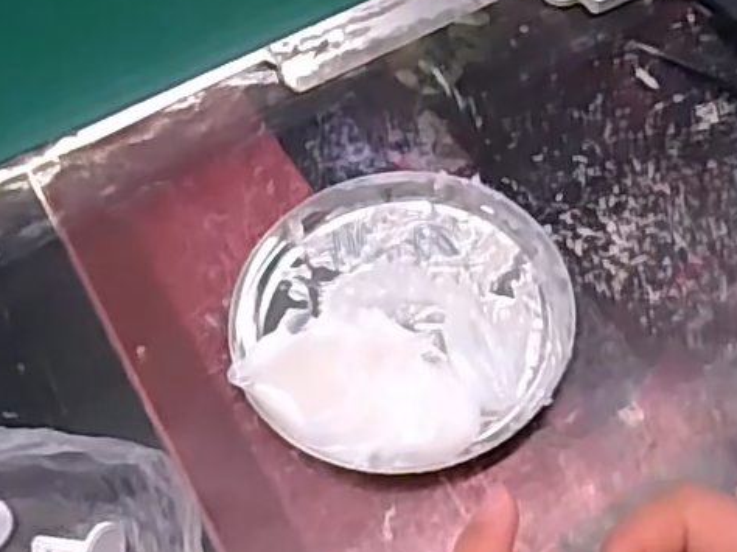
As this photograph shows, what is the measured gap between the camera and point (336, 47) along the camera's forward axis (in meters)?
0.44

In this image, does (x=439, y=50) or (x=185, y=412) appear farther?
(x=439, y=50)

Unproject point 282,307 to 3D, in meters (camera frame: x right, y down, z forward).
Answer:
(-0.034, 0.013, 0.361)

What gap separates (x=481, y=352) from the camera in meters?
0.34

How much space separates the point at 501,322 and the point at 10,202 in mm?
224

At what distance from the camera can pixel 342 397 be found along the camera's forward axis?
31.4cm

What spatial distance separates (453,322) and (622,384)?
6.7 centimetres

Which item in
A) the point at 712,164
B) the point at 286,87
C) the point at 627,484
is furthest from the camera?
the point at 286,87

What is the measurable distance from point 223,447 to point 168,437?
0.069ft

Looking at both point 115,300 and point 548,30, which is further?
point 548,30

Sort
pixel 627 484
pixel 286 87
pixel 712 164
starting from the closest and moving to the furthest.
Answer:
pixel 627 484, pixel 712 164, pixel 286 87

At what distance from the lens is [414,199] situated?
0.38 meters

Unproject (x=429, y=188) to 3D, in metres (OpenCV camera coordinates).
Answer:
(0.026, -0.036, 0.376)

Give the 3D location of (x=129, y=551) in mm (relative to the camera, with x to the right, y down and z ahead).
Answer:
(-83, 96, 311)

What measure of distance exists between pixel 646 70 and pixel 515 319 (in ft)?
0.47

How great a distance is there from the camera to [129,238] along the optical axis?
1.266 ft

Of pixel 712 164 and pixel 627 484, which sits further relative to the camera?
pixel 712 164

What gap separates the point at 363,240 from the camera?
14.71 inches

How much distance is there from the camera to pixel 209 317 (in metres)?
0.36

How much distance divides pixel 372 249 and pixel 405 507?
0.11 meters

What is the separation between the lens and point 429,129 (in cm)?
40.4

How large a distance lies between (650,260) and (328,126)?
155mm

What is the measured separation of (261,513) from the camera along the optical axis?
317 millimetres
